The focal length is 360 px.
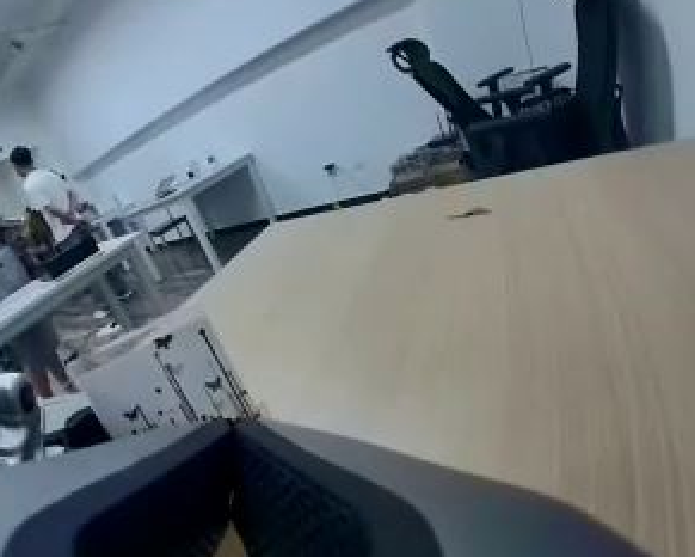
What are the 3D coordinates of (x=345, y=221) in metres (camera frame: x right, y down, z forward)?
(-0.002, -0.101, 0.649)

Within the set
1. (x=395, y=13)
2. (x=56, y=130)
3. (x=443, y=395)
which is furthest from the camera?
(x=56, y=130)

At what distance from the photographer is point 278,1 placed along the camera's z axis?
7.449ft

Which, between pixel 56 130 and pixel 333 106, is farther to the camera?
pixel 56 130

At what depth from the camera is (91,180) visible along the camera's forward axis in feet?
13.507

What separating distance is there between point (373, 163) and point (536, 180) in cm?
256.4

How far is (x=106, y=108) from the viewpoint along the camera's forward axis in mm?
3262

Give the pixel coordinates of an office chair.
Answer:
(591,53)

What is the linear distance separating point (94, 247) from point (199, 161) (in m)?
2.383

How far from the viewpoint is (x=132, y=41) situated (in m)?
2.684

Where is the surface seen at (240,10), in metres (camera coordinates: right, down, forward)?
(-0.732, -2.145, 2.361)

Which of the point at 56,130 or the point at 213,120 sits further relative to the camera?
the point at 56,130

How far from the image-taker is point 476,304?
0.344m

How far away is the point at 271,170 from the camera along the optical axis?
3251mm

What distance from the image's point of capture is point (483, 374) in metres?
0.277

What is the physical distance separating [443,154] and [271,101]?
149.1 centimetres

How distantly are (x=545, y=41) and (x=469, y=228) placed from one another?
88.58 inches

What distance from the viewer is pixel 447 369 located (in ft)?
0.957
